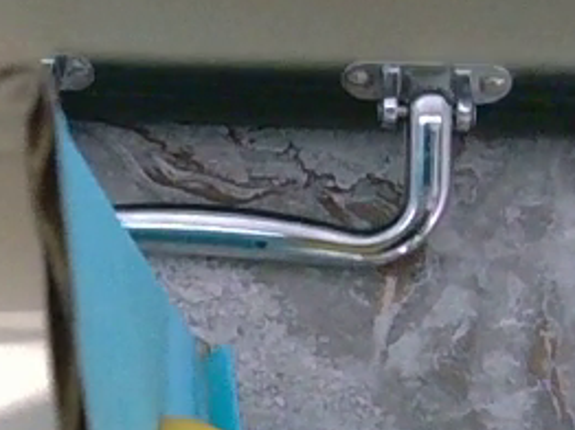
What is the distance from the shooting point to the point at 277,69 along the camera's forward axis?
0.655 feet

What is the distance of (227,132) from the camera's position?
8.91 inches

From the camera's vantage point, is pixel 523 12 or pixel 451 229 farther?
pixel 451 229

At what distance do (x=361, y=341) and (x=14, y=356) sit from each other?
2.90 inches

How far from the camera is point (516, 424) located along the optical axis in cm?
17.6

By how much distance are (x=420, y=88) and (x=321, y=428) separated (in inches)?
2.95

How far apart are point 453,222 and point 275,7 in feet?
0.211

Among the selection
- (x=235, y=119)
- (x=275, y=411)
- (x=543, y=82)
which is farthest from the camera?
(x=235, y=119)

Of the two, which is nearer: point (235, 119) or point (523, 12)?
point (523, 12)

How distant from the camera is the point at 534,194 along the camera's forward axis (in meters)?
0.213

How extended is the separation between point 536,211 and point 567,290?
2.2 cm

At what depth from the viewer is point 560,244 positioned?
0.203 m

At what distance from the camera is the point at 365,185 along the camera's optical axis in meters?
0.215

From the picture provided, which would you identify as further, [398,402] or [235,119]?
[235,119]

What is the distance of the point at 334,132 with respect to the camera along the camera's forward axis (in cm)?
22.6

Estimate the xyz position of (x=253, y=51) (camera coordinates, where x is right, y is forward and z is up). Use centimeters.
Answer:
(-0.8, 19.7, 3.8)

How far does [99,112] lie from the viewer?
21.9 cm

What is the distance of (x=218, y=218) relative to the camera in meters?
0.194

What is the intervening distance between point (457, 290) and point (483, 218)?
2.2cm

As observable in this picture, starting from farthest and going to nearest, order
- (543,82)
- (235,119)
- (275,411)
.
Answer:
(235,119)
(543,82)
(275,411)

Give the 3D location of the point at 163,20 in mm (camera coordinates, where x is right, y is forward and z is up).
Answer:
(-29, 196, 45)

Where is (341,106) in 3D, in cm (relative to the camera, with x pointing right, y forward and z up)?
(1.2, 20.8, 2.6)

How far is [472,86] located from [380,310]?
53mm
